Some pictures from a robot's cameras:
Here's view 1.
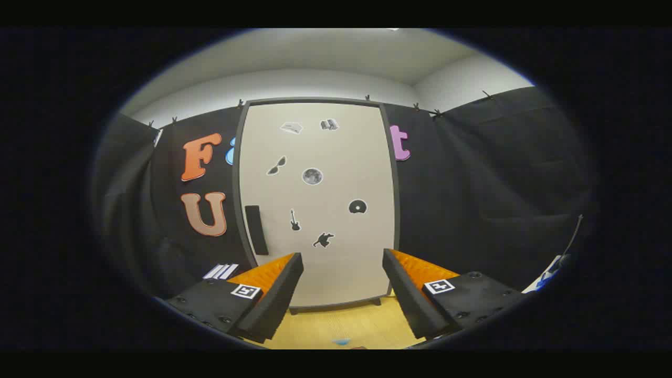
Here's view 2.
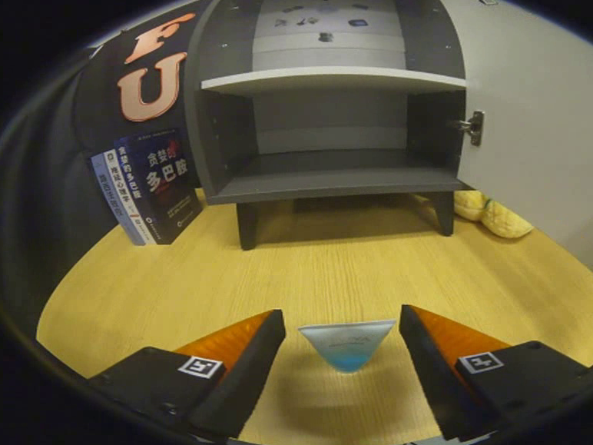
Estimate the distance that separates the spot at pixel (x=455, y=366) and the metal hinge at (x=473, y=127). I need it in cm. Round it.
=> Around 38 cm
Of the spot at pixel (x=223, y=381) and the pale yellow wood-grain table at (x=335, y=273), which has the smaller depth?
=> The spot at pixel (x=223, y=381)
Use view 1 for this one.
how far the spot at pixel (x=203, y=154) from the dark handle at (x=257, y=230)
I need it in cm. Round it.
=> Around 78 cm
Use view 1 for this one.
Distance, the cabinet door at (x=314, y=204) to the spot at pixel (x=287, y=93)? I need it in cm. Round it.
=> Around 124 cm
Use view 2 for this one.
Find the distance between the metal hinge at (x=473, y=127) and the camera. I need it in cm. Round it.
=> Around 28 cm
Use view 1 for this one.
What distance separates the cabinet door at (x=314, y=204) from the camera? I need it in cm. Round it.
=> Around 38 cm
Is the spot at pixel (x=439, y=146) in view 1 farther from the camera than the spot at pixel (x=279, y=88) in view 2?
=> Yes
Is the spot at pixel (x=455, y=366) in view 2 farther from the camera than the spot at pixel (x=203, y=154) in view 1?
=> No
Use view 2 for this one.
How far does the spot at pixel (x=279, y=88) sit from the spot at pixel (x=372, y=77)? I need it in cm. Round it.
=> Around 20 cm
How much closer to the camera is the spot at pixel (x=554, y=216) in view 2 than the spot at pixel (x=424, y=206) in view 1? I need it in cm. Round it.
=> 89 cm
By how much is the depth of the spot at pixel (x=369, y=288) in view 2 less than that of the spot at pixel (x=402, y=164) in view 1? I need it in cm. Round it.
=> 69 cm
